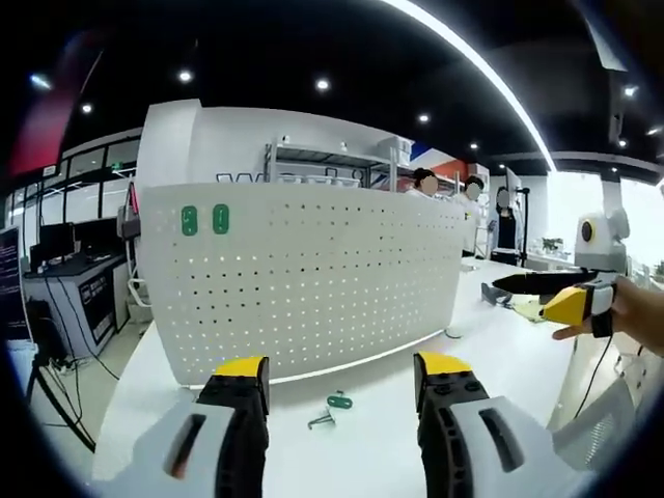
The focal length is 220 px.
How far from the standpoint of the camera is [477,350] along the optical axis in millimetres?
457

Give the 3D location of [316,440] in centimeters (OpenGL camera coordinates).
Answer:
(-3.2, -28.1, -24.0)

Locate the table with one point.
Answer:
[145,405]

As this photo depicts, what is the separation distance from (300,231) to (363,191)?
5.36 inches

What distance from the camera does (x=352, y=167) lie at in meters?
3.010

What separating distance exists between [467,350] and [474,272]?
102.3 centimetres

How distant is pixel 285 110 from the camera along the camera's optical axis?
8.124 ft

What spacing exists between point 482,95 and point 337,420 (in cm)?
369.0

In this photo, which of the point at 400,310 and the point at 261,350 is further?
the point at 400,310

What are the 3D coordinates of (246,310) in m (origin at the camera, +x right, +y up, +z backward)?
(-0.150, -0.093, -0.328)

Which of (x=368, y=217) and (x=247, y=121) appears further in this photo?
(x=247, y=121)

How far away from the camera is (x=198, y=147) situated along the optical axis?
2075 millimetres

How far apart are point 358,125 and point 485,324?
3.291 meters

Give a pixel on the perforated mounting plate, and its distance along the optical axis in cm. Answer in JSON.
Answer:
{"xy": [301, 285], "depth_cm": 36.4}

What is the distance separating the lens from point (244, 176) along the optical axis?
2412 mm

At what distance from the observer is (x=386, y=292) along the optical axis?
446 millimetres

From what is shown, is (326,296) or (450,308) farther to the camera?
(450,308)

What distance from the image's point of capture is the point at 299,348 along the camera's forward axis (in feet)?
1.251

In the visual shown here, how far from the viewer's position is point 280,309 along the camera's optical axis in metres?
0.354
